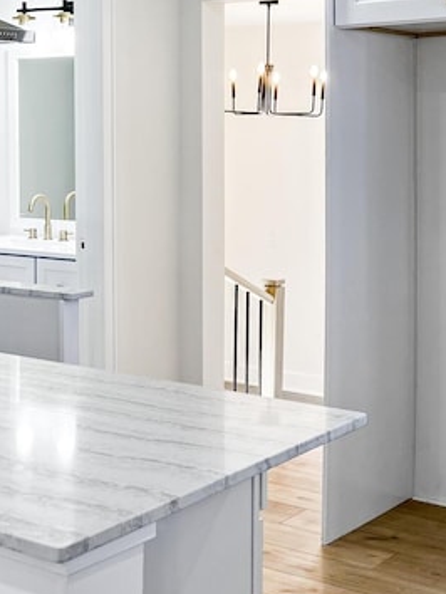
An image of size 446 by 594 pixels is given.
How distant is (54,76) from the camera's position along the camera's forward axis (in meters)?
7.09

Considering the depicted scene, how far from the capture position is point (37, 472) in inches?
67.1

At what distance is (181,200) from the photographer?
544 centimetres

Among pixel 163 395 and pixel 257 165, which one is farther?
pixel 257 165

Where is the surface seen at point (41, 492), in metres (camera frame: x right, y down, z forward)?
(-0.25, 0.26, 1.60)

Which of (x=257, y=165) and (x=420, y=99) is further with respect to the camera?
(x=257, y=165)

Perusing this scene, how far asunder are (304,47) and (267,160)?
753mm

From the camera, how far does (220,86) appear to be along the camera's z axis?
5.51m

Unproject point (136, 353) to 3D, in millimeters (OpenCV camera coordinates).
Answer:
(-378, 245, 5213)

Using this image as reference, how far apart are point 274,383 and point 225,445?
4.72 meters

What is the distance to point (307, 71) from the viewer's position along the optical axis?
785cm

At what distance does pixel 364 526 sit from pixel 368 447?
0.29m

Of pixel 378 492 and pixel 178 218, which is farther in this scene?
pixel 178 218

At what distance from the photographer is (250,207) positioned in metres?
8.12

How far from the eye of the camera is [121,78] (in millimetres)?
5064

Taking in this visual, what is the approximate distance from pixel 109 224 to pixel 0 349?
48.8 inches

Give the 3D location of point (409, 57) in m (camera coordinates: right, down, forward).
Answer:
(0.70, -0.91, 4.68)

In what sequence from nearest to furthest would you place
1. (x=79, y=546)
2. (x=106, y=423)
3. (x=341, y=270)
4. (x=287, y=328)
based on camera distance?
(x=79, y=546) < (x=106, y=423) < (x=341, y=270) < (x=287, y=328)

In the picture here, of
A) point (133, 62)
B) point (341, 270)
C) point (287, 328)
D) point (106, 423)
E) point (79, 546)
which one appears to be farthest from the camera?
point (287, 328)

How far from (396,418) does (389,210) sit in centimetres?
80

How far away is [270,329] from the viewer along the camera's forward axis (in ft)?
25.4

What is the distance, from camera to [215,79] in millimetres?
5486

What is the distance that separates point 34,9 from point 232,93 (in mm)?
1507
